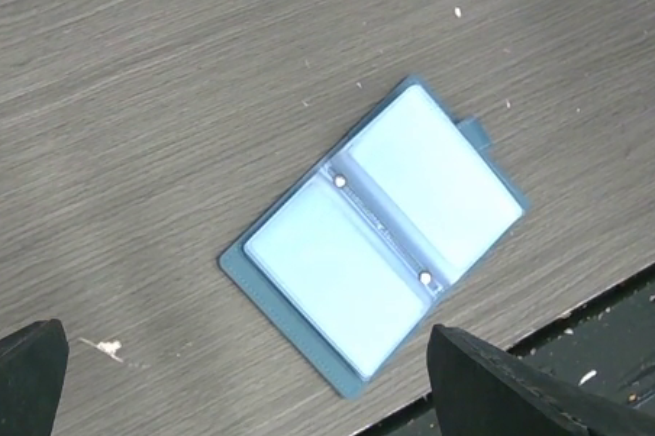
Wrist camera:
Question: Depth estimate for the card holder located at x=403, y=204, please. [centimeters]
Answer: Approximately 34 cm.

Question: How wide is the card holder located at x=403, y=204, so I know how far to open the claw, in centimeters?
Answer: Looks like 10 cm.

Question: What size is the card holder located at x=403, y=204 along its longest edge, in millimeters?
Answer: around 160 mm

